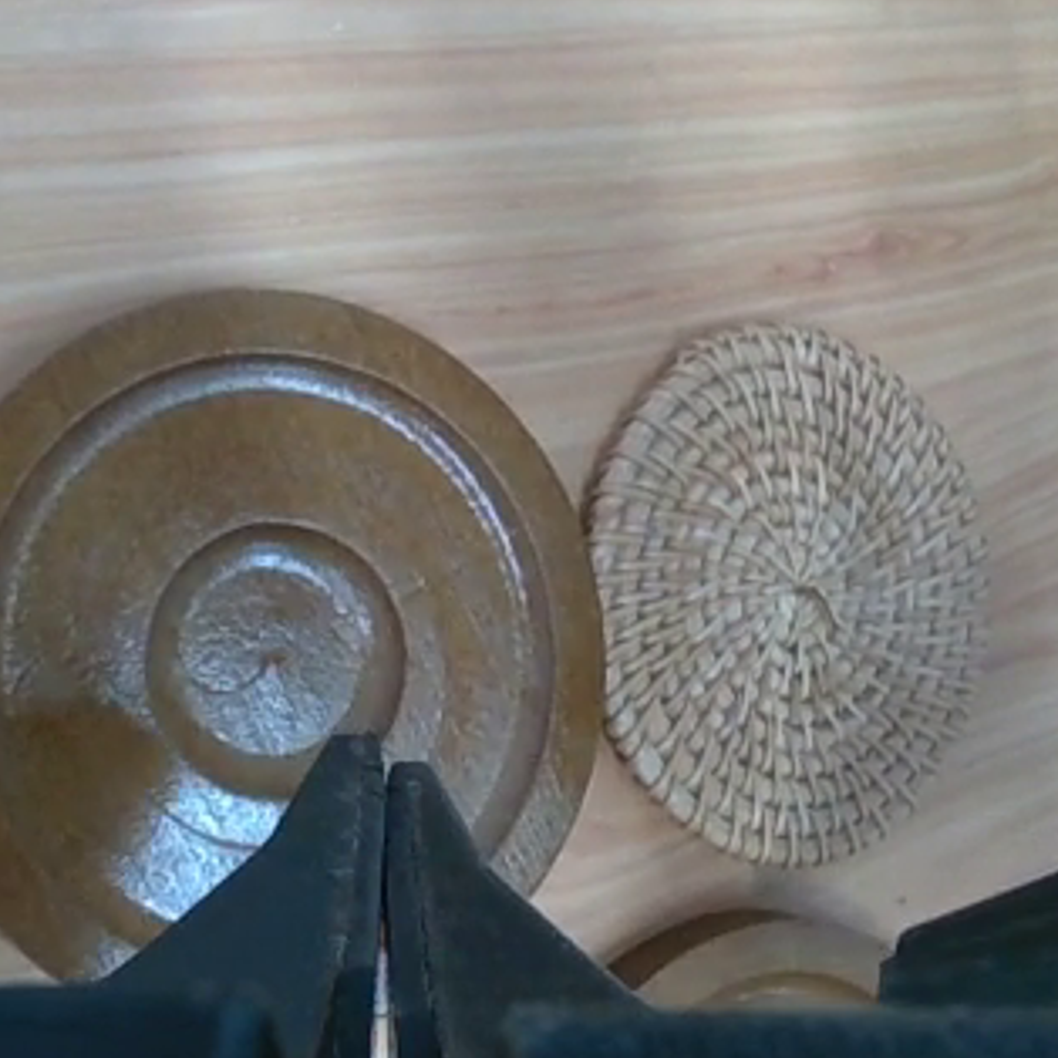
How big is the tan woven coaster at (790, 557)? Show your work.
Real span ≈ 10.0 cm
Edge pixels: (788, 328), (788, 864)
Span in pixels = 864 - 328 = 536 px
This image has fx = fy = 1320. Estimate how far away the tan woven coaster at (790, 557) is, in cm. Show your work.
Depth = focal length · real span / span in pixels = 1320 · 10.0 / 536 = 24.6 cm
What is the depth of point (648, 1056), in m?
0.034
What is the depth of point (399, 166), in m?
0.214
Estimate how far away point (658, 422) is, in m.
0.230
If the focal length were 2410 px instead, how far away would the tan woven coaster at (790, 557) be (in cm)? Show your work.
Depth = focal length · real span / span in pixels = 2410 · 10.0 / 536 = 45.0 cm
